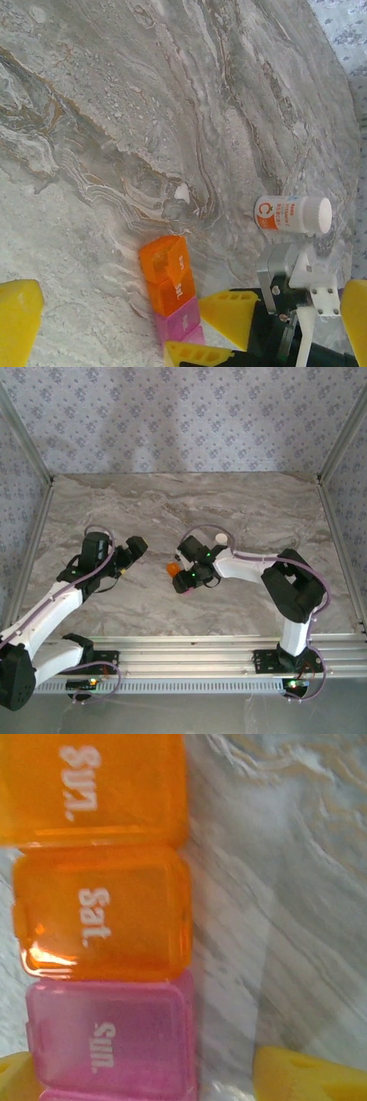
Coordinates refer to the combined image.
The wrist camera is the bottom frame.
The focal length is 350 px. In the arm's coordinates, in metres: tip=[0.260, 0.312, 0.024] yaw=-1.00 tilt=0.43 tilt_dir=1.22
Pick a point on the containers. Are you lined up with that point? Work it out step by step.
Containers: at (105, 974)
Spot straight below the gripper: (149, 1065)
Offset right in the image ~ -0.005 m
Offset up in the image ~ 0.028 m
Image right, in the arm's axes = (cos(yaw), sin(yaw)) = (cos(-1.00), sin(-1.00)) = (0.540, -0.841)
Image up, in the arm's axes = (-sin(yaw), cos(yaw)) = (0.841, 0.540)
Move = offset right * image right + offset up * image up = -0.005 * (0.540, -0.841) + 0.028 * (0.841, 0.540) = (0.021, 0.019) m
Target = tip + move = (0.260, 0.312) + (0.021, 0.019) = (0.281, 0.331) m
Distance to move = sqrt(0.021**2 + 0.019**2) = 0.028 m
Lined up (within 0.02 m)? 0.028 >= 0.02, so no
